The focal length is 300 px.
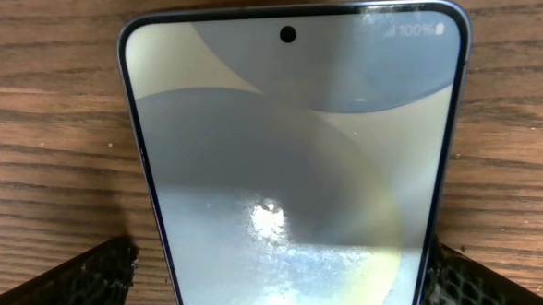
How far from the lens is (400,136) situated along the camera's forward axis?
0.073 meters

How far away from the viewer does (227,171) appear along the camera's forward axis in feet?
0.261

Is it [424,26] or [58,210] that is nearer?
[424,26]

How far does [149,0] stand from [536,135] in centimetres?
10.2

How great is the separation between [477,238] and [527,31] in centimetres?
5.9

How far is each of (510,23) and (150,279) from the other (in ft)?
0.407

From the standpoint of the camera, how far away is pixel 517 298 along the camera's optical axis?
0.060 meters

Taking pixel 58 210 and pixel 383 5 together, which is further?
pixel 58 210

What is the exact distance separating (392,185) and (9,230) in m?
0.116

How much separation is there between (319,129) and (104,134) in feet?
0.187

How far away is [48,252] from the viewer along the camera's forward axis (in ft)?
0.322

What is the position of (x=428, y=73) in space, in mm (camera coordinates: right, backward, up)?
(36, -67, 18)

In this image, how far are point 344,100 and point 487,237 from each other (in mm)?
65

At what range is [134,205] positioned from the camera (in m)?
0.090

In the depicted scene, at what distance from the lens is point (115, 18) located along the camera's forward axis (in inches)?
2.72

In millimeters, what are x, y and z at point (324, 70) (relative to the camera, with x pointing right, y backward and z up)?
(12, -68, 19)

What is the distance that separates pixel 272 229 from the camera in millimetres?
86

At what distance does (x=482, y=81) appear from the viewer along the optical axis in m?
0.071

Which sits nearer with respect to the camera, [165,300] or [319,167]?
[319,167]

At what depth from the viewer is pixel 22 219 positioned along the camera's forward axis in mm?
93

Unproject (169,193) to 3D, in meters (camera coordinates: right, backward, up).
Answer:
(-0.028, -0.083, -0.011)
